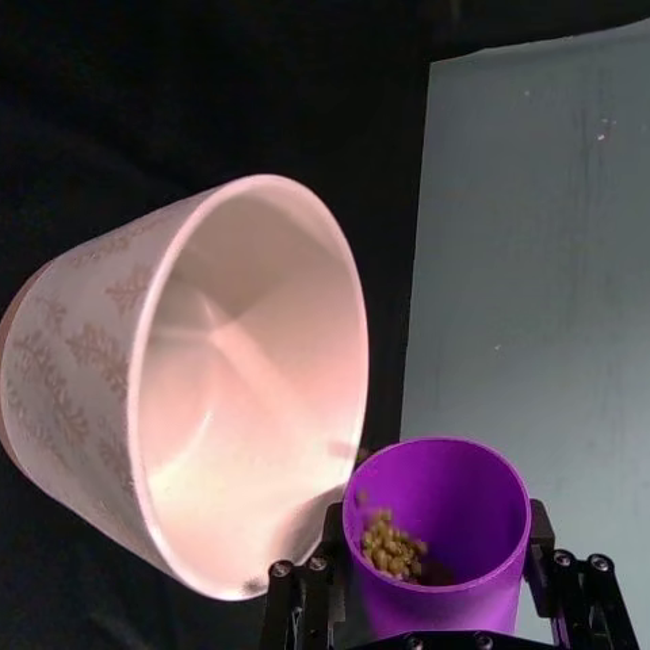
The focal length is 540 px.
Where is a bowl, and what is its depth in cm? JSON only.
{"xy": [239, 381], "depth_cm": 24.1}
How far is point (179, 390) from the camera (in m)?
0.223
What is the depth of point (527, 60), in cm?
83.7
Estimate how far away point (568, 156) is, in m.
0.792
